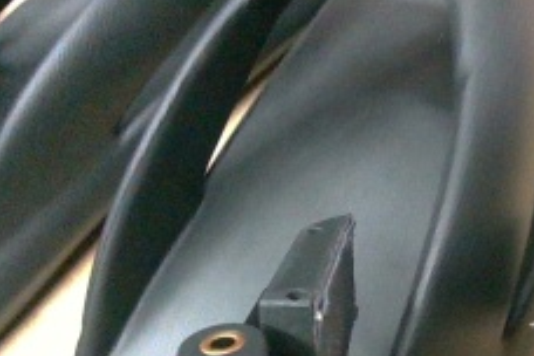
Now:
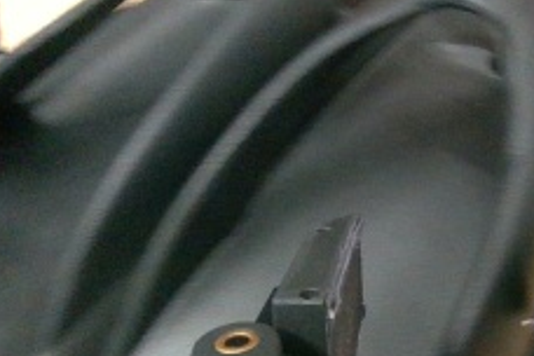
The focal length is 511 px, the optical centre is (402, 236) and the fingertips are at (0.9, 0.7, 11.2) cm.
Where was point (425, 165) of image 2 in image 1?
[388, 114]
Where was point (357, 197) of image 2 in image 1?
[319, 157]
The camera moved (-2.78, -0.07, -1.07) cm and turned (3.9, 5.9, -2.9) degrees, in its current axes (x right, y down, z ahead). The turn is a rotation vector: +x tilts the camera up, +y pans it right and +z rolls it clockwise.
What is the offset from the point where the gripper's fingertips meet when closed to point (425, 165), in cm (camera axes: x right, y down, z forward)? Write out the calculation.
Same point in image 1: (388, 114)
Lens distortion: small
Without the rotation = (388, 114) rotated by (-3.9, -5.9, 2.9) degrees = (341, 148)
Shift in x = 341 - 425 = -84 px
Pixels from centre = 341 - 402 = -61 px
Depth = (focal length * move right - pixels from centre * move ahead) / shift = (511 * (-2.78) - (-61) * (-1.07)) / (-84) = (-1420.58 - 65.27) / (-84) = -1485.85 / (-84) = 17.7 cm
Right of the camera = (x - centre x) * depth / focal length = (425 - 402) * 17.7 / 511 = 0.8 cm
Down from the camera = (y - centre y) * depth / focal length = (165 - 236) * 17.7 / 511 = -2.5 cm
Offset = (right, down, depth) - fingertips = (0.8, -2.5, 17.7) - (0.9, 0.7, 11.2) = (-0.1, -3.2, 6.5) cm
Would the fingertips close on that exact spot? no
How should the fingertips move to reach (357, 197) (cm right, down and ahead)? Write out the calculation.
Same point in image 1: (319, 157)
Lens distortion: small
Without the rotation = (319, 157) rotated by (-3.9, -5.9, 2.9) degrees = (268, 185)
Shift in x = 268 - 357 = -89 px
Pixels from centre = 268 - 402 = -134 px
Depth = (focal length * move right - pixels from centre * move ahead) / shift = (511 * (-2.78) - (-134) * (-1.07)) / (-89) = (-1420.58 - 143.38) / (-89) = -1563.96 / (-89) = 17.6 cm
Right of the camera = (x - centre x) * depth / focal length = (357 - 402) * 17.6 / 511 = -1.5 cm
Down from the camera = (y - centre y) * depth / focal length = (197 - 236) * 17.6 / 511 = -1.3 cm
Offset = (right, down, depth) - fingertips = (-1.5, -1.3, 17.6) - (0.9, 0.7, 11.2) = (-2.4, -2.0, 6.4) cm
Would the fingertips close on that exact spot? no
